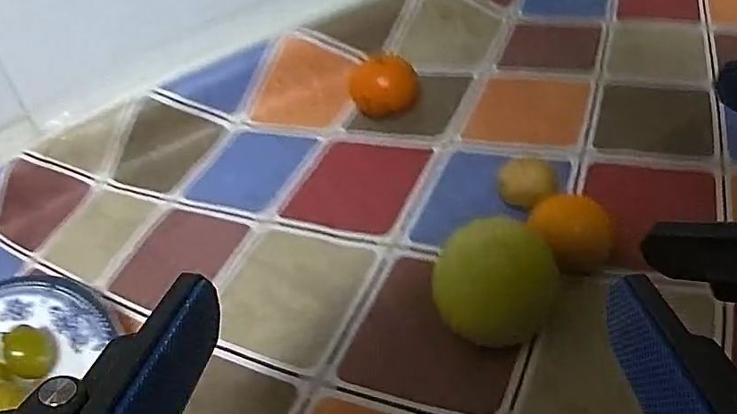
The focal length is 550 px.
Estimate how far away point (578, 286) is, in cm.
21.7
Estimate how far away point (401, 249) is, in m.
0.254
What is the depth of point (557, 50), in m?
0.369
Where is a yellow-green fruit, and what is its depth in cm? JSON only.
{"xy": [495, 276], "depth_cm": 18.7}
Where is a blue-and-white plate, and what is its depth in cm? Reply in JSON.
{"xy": [59, 304], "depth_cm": 24.1}
